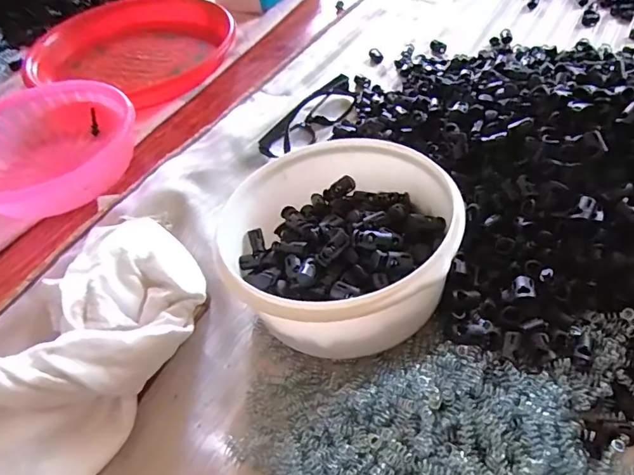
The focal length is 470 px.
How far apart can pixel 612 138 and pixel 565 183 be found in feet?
0.154

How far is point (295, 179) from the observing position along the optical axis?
0.380 metres

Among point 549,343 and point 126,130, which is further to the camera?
point 126,130

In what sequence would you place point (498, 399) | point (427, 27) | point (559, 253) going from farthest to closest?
point (427, 27), point (559, 253), point (498, 399)

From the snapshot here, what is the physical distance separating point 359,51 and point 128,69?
302mm

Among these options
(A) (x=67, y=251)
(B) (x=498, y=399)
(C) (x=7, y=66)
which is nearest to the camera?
(B) (x=498, y=399)

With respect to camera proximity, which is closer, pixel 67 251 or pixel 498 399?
pixel 498 399

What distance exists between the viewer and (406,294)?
264 mm

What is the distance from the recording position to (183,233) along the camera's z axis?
0.433 metres

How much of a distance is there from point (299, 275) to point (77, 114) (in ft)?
1.303

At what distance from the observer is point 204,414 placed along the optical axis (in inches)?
12.85

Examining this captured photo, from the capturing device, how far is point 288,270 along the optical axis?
329 mm

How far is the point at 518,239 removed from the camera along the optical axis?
0.310m

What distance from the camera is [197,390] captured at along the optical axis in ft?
1.113

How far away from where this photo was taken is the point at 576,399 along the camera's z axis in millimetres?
266

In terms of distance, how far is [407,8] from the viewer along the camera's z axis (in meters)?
0.650

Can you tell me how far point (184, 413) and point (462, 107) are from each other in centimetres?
31.6

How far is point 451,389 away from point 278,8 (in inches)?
24.48

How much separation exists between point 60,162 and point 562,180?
0.552m

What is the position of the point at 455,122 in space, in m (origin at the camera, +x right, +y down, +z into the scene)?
(0.113, -0.094, 0.376)

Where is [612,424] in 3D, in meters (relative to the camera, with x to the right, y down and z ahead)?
(0.179, 0.113, 0.271)

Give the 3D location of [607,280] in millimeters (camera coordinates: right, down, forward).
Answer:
(186, 28, 287)

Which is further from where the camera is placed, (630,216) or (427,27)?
(427,27)
